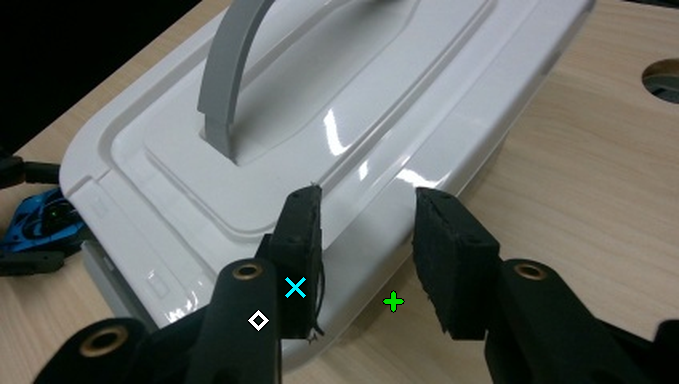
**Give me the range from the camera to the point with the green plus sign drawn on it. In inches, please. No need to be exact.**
approximately 9 inches

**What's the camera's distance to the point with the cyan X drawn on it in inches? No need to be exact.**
approximately 3 inches

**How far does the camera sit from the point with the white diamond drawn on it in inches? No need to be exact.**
approximately 2 inches

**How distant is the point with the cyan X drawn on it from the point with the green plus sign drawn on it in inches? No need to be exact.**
approximately 7 inches

